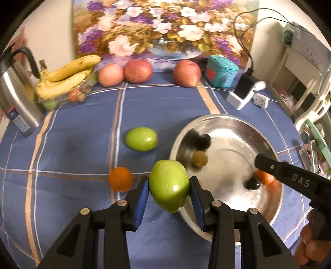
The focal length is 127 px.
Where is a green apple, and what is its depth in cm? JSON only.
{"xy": [168, 186], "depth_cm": 9.7}
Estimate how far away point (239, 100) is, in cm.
27.5
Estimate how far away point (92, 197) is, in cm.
15.9
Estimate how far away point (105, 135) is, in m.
0.215
